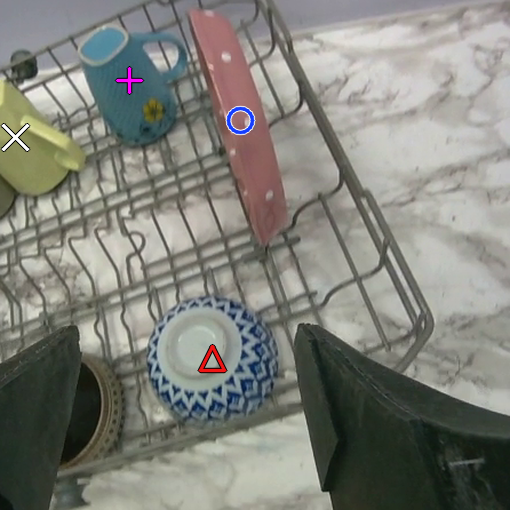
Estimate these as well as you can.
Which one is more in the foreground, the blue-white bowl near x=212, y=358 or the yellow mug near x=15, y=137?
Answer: blue-white bowl
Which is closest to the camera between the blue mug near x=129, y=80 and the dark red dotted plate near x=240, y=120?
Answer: dark red dotted plate
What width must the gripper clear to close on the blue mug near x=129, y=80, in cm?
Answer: 9.6
